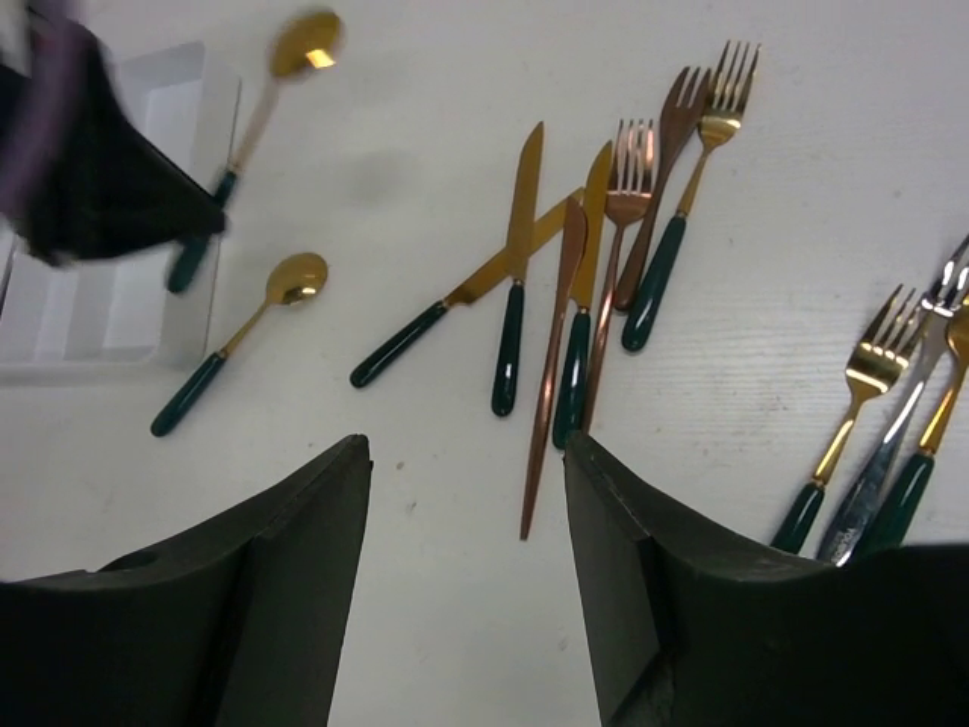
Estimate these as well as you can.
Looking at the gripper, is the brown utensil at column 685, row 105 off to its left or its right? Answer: right
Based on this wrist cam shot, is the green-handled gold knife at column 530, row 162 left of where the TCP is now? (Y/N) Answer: N
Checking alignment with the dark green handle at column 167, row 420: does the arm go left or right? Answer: left
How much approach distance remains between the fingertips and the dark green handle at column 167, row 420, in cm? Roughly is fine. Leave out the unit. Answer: 17
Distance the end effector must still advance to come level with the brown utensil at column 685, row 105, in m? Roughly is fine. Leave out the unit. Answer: 0.28
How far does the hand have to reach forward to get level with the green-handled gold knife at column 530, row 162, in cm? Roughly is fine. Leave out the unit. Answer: 28
